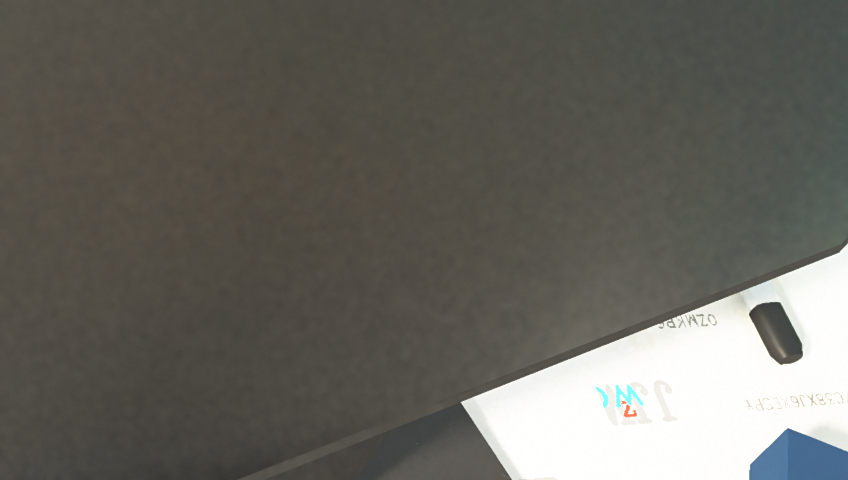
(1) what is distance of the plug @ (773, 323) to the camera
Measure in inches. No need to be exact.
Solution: About 34 inches.
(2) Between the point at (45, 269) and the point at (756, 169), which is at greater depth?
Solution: The point at (756, 169).
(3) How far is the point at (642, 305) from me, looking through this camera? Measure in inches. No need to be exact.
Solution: About 26 inches.
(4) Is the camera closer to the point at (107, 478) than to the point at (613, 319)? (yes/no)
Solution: Yes.
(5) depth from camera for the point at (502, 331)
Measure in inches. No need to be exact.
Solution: About 23 inches.
